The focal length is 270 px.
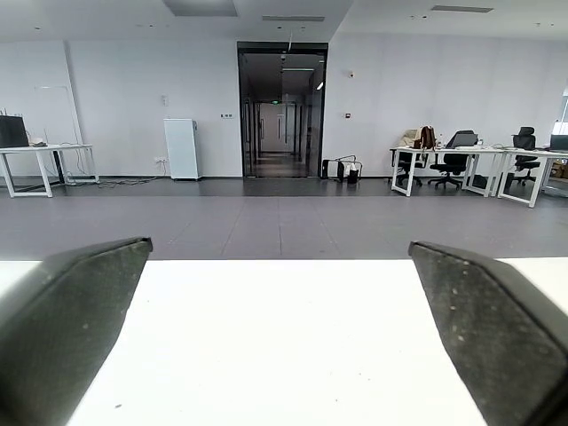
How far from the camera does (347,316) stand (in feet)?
0.959

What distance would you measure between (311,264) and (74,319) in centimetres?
35.7

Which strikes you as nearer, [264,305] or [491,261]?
[491,261]

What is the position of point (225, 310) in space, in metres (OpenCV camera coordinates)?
(-0.063, 0.091, 0.299)

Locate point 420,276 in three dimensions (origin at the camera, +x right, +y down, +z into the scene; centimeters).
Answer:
(4.6, 1.6, 9.0)

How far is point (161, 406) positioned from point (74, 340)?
172 millimetres

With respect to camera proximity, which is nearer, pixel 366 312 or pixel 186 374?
pixel 186 374

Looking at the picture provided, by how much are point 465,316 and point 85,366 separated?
0.095 m

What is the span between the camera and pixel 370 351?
0.246 meters

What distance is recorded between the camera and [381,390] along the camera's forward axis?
0.208 metres

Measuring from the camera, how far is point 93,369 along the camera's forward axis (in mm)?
68

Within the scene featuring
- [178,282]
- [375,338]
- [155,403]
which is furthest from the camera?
[178,282]

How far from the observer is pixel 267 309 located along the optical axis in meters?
0.302

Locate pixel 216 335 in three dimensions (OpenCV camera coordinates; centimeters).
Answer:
(-6.5, 10.4, 26.3)

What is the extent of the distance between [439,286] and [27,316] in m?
0.098

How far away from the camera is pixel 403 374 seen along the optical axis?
22.2 centimetres

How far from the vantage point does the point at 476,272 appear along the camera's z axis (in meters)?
0.066

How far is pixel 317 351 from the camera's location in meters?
0.244

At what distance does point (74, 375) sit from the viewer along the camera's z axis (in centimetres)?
6.0

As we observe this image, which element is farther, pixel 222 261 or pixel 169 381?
pixel 222 261

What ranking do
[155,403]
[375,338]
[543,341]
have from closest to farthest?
[543,341] → [155,403] → [375,338]

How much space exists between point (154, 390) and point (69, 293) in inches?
7.40

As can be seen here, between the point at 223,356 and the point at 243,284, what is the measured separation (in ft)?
0.386
